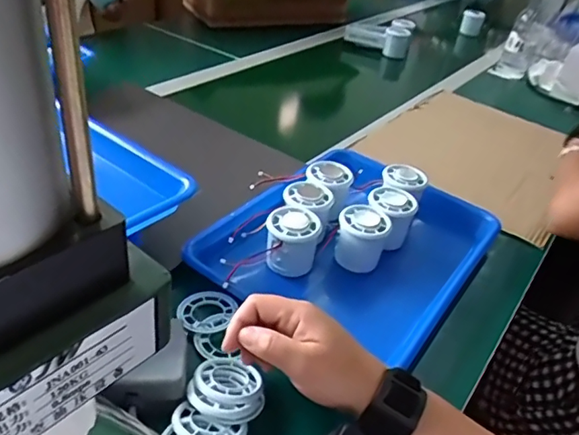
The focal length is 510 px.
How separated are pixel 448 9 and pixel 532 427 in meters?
1.554

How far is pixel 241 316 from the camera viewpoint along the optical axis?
0.389 metres

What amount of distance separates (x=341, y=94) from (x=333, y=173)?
1.311m

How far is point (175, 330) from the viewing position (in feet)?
1.479

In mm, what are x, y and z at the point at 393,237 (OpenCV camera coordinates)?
(123, 24, 607)

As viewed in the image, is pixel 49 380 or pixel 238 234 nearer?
pixel 49 380

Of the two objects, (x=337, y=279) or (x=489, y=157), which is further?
(x=489, y=157)

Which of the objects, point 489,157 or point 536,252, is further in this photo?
point 489,157

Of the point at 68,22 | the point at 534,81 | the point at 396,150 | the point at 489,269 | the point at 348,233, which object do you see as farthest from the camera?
the point at 534,81

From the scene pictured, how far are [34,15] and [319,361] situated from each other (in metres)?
0.298

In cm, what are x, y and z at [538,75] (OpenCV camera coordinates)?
(65.9, -37.7, 135.0)

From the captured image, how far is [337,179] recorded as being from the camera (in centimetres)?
62.2

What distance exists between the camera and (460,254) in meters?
0.666

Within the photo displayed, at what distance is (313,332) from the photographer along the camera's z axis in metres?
0.377

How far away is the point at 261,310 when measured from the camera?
390 mm

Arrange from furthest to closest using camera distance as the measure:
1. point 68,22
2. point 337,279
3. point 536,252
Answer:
point 536,252 > point 337,279 > point 68,22

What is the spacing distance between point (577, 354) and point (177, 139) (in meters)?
0.700

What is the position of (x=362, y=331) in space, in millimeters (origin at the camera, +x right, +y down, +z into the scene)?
(90, 141, 631)

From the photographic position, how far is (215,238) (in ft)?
1.861

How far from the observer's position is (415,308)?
24.68 inches

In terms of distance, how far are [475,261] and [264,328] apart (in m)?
0.381

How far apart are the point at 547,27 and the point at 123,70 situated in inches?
45.86

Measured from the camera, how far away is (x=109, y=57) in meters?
1.160
